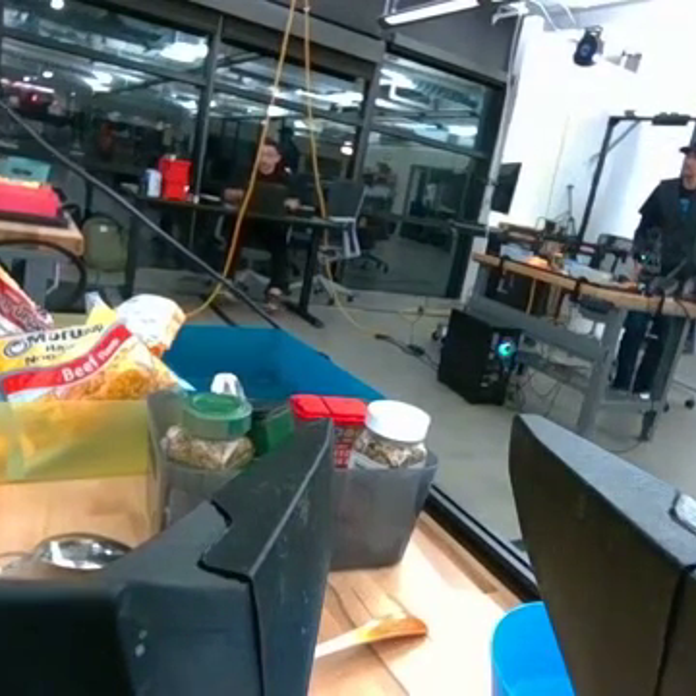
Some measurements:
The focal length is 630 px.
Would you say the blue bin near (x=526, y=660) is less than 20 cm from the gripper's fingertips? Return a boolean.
false
